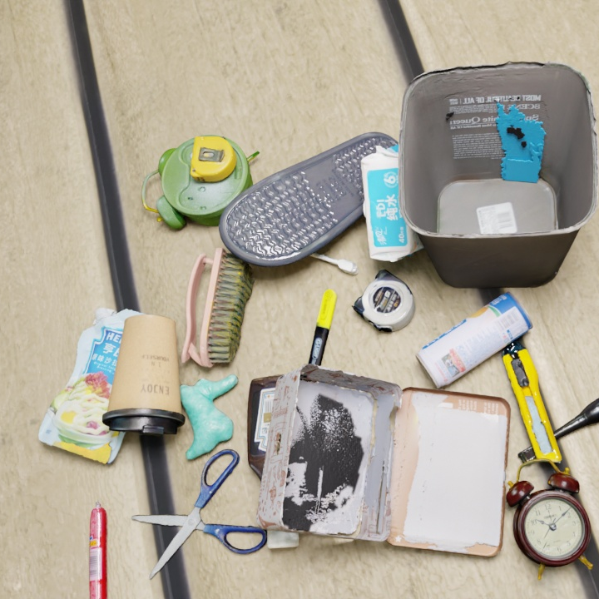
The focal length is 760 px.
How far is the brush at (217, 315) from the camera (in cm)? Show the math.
Opposite edges: (228, 252), (201, 366)
Physical span parallel to the image plane ≈ 14.6 cm
Span in pixels = √((228 - 201)² + (366 - 252)²) = 117 px
Depth = focal length × physical span / span in pixels = 760 × 14.6 / 117 = 94.8 cm
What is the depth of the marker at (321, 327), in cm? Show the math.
Opposite edges: (331, 289), (314, 365)
Physical span parallel to the image plane ≈ 9.6 cm
Span in pixels = √((331 - 314)² + (365 - 289)²) = 78 px
Depth = focal length × physical span / span in pixels = 760 × 9.6 / 78 = 93.5 cm
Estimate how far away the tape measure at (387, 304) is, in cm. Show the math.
Opposite edges: (367, 286), (410, 321)
Physical span parallel to the image plane ≈ 6.8 cm
Span in pixels = √((410 - 367)² + (321 - 286)²) = 55 px
Depth = focal length × physical span / span in pixels = 760 × 6.8 / 55 = 94.0 cm
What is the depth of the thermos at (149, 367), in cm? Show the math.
Opposite edges: (143, 314), (143, 434)
Physical span parallel to the image plane ≈ 14.2 cm
Span in pixels = 434 - 314 = 120 px
Depth = focal length × physical span / span in pixels = 760 × 14.2 / 120 = 89.9 cm
